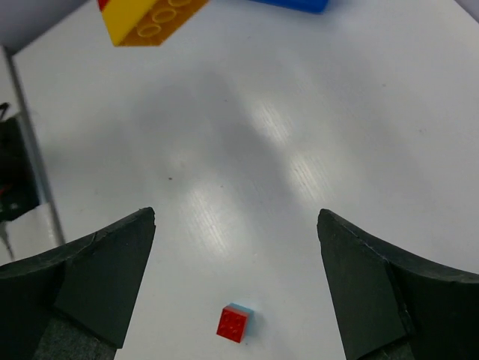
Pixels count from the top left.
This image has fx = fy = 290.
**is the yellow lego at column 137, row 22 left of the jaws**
yes

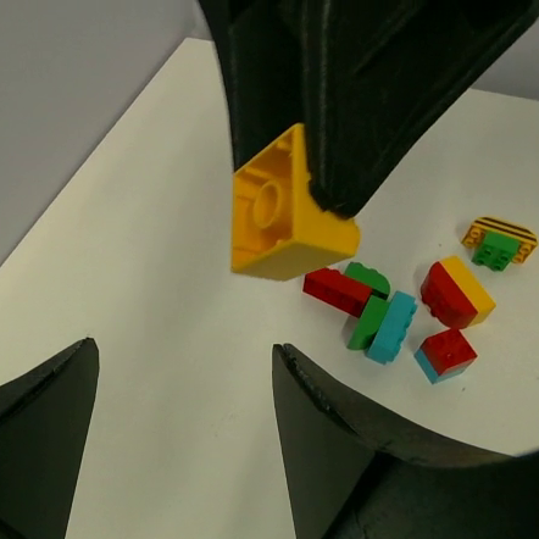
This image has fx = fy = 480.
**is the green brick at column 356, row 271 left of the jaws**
no

